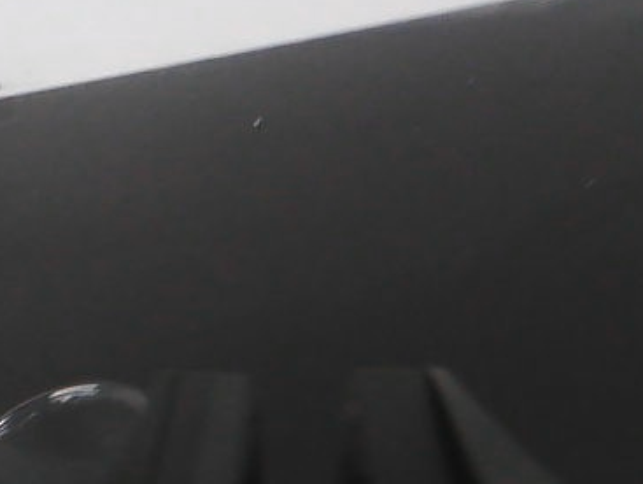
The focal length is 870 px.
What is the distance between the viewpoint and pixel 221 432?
0.097 metres

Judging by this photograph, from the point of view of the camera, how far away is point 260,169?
566mm

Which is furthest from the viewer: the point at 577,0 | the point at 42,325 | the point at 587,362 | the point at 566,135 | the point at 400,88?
the point at 577,0

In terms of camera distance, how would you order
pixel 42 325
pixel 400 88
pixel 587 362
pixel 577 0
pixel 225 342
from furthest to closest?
1. pixel 577 0
2. pixel 400 88
3. pixel 42 325
4. pixel 225 342
5. pixel 587 362

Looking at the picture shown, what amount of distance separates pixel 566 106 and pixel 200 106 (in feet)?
0.872

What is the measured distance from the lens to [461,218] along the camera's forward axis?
489mm

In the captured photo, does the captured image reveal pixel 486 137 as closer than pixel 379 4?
Yes

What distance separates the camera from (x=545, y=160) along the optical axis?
521 mm

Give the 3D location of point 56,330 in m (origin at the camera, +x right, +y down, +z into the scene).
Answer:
(-0.144, 0.048, 0.472)

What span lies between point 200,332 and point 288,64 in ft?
0.985

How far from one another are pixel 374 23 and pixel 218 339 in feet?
1.184

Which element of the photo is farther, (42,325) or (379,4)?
(379,4)

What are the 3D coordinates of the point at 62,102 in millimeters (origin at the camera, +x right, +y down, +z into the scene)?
(-211, -113, 695)

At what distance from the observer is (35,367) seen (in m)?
0.451

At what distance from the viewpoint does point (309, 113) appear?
615 millimetres

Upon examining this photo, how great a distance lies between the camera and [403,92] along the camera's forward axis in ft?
2.012

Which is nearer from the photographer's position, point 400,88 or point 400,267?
point 400,267

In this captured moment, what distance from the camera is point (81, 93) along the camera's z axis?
701 mm

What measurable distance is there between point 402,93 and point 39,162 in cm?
26.7

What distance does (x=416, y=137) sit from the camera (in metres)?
0.564

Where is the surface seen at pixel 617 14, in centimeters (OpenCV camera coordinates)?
(22.2, -17.1, 65.3)

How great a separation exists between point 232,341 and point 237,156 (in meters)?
0.178

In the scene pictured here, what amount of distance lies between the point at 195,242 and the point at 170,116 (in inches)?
6.58
